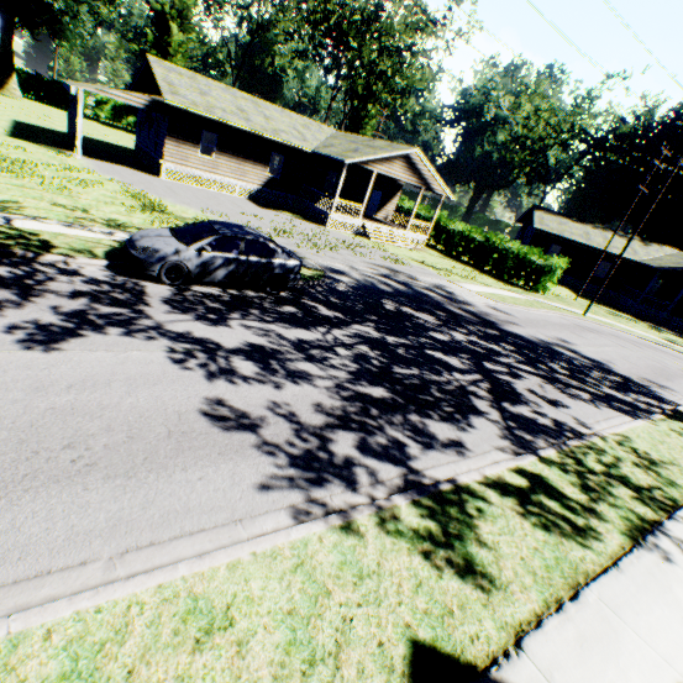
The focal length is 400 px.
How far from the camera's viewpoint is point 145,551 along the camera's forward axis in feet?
13.0

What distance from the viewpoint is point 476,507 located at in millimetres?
6139

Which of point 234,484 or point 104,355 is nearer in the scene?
point 234,484

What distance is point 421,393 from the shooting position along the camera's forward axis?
30.6ft

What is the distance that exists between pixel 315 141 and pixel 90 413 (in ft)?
97.5

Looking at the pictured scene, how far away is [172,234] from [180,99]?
57.9 ft

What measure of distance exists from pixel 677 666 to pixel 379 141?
32.2 meters

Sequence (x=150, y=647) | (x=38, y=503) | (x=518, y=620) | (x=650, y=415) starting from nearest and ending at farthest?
1. (x=150, y=647)
2. (x=38, y=503)
3. (x=518, y=620)
4. (x=650, y=415)

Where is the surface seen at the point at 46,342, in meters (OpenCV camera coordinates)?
(-5.01, 0.03, 6.47)

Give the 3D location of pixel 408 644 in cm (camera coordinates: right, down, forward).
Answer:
(66, 302, 392)

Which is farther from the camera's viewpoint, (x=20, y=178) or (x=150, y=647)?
(x=20, y=178)

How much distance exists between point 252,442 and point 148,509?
5.92 ft

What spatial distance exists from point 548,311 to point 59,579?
26629 mm

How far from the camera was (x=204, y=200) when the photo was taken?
75.6 ft

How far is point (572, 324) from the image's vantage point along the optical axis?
78.1 feet

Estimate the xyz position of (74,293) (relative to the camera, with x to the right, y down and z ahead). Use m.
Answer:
(-5.78, -1.03, 8.31)

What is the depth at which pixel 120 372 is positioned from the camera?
6.41m

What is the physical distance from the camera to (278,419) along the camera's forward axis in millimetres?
6671

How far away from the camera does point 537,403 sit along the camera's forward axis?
1106 cm

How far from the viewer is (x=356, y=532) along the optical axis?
4.94 meters

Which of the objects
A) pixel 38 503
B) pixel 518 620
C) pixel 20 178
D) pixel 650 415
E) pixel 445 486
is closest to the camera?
pixel 38 503

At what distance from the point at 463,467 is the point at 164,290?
8.07 m

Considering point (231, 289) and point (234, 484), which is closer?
point (234, 484)
